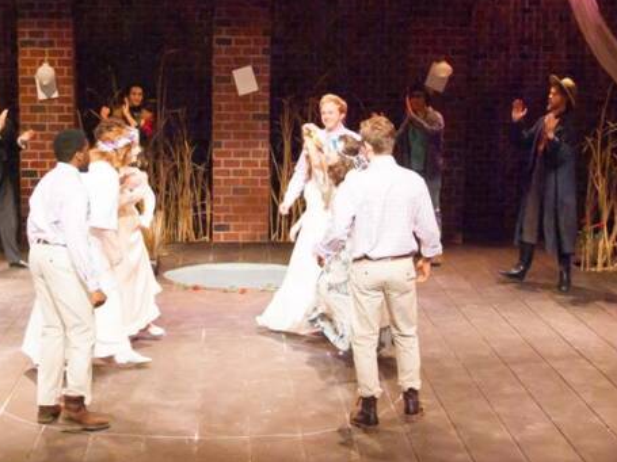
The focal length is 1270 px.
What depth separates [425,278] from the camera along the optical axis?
5.99m

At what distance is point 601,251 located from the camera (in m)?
9.93

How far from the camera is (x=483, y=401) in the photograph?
6.44 meters

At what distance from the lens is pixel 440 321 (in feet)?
26.8

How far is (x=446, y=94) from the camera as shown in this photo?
10986 mm

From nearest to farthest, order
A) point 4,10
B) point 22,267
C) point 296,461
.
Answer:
point 296,461 < point 22,267 < point 4,10

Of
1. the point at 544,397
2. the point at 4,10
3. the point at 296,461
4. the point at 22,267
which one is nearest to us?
the point at 296,461

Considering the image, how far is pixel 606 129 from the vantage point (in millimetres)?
11373

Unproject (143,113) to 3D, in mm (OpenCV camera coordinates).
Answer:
(-1275, -910, 9699)

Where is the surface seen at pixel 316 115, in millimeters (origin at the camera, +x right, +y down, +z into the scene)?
(74, -1087, 11981)

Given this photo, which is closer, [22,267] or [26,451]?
[26,451]

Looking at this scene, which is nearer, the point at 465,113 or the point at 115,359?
the point at 115,359

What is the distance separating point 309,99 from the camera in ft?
39.5

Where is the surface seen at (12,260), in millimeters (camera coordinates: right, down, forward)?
(-2264, 231, 9582)

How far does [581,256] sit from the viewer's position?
10.2m

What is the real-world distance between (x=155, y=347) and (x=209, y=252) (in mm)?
3136

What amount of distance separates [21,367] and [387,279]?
222 centimetres

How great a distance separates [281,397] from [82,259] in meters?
1.36

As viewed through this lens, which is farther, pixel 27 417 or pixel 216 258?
pixel 216 258

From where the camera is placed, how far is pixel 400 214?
232 inches

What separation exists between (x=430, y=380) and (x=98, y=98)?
20.9 feet

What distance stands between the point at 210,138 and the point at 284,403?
20.0 ft

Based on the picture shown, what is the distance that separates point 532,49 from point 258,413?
7189 mm
